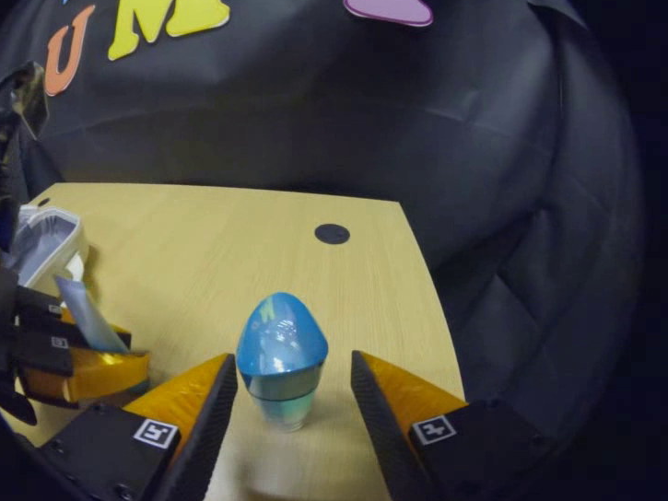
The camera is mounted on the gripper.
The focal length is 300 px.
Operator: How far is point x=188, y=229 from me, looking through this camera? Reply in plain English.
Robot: It's 425 mm away.
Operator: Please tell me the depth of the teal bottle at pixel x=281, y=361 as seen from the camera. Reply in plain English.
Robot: About 112 mm from the camera.
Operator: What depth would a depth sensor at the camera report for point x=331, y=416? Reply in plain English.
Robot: The depth is 215 mm.
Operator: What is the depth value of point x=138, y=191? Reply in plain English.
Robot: 542 mm or so.
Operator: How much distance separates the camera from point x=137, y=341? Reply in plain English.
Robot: Depth: 244 mm.
